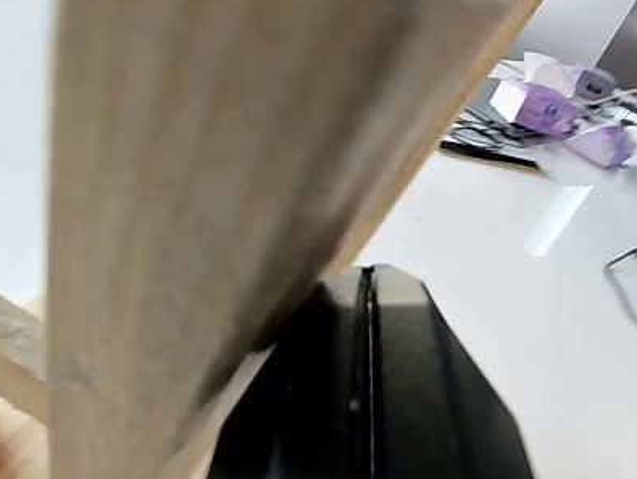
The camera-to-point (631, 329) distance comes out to 43 cm.
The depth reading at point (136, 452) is 9 cm.
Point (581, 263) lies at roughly 50 cm from the camera.
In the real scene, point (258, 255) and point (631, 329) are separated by 48 cm, point to point.
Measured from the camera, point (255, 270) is 7 cm away.
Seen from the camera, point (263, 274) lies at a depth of 7 cm.
